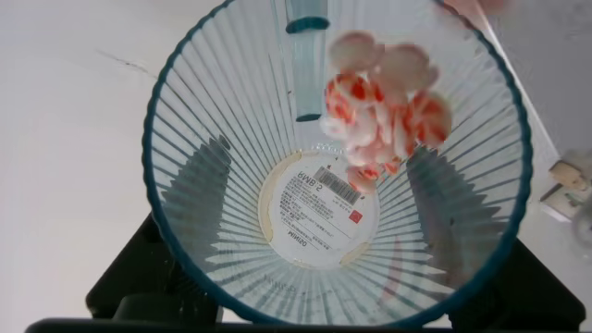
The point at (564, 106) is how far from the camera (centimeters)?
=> Close to 42.6 centimeters.
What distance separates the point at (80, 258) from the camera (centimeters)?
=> About 25.5 centimeters from the camera.
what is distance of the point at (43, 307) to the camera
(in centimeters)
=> Estimated at 25.4 centimeters.
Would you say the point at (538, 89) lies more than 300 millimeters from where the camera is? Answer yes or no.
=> yes
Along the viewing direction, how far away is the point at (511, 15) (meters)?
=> Roughly 0.310 meters from the viewpoint.
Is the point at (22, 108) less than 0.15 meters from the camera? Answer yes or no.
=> no
